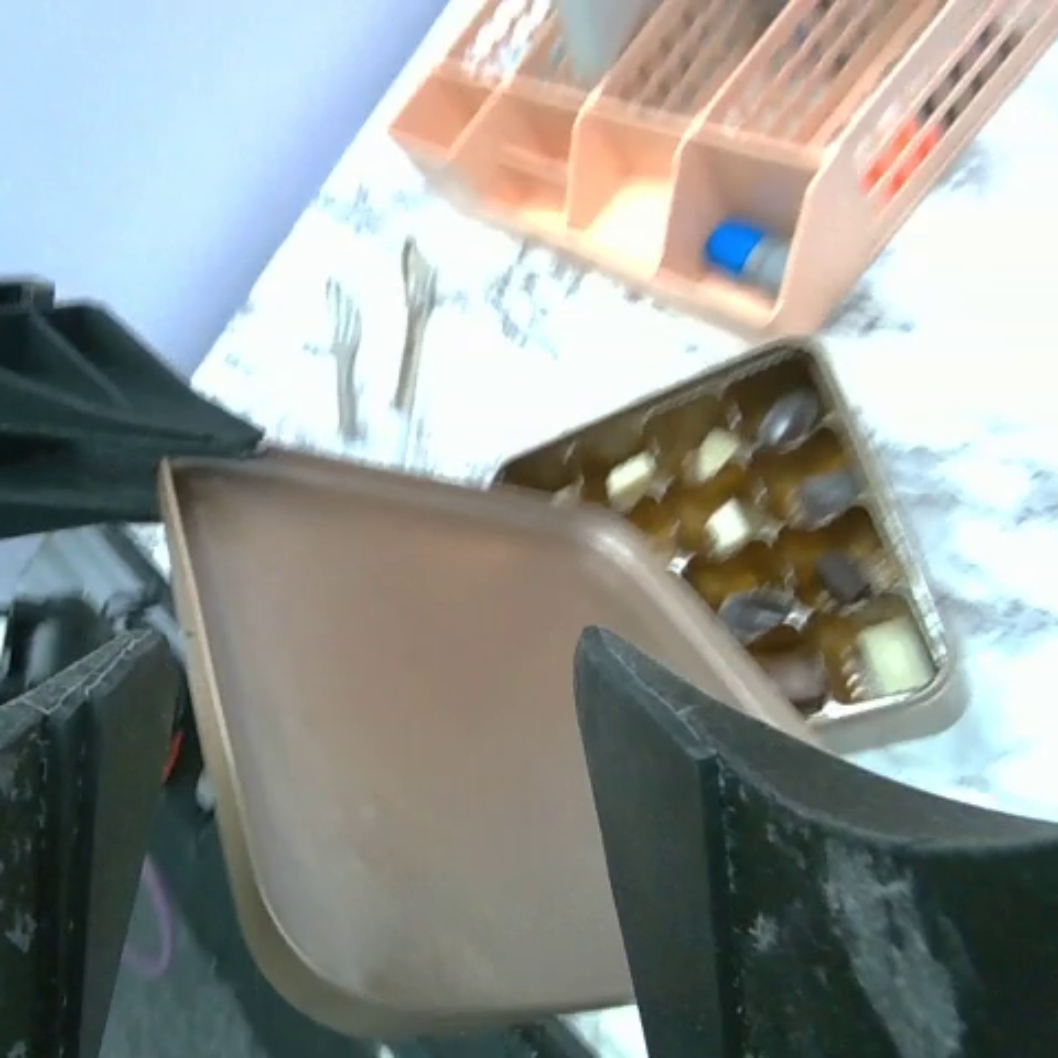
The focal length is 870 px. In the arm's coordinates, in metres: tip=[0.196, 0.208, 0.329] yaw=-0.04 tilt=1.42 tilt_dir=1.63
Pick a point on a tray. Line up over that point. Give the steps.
Tray: at (382, 618)
Spot straight below the gripper: (797, 871)
Offset right in the picture ≈ -0.042 m
Offset up in the picture ≈ 0.039 m
Picture right, in the arm's axes = (cos(yaw), sin(yaw)) = (cos(-0.04), sin(-0.04)) = (0.999, -0.040)
Picture up, in the arm's axes = (-sin(yaw), cos(yaw)) = (0.040, 0.999)
Move = offset right × picture right + offset up × picture up = -0.042 × (0.999, -0.040) + 0.039 × (0.040, 0.999) = (-0.040, 0.041) m
Goal = tip + move = (0.196, 0.208) + (-0.040, 0.041) = (0.156, 0.249) m
Distance to move = √((-0.040)² + 0.041²) = 0.057 m
Lined up to begin with (within 0.02 m)? 0.057 ≥ 0.02, so no
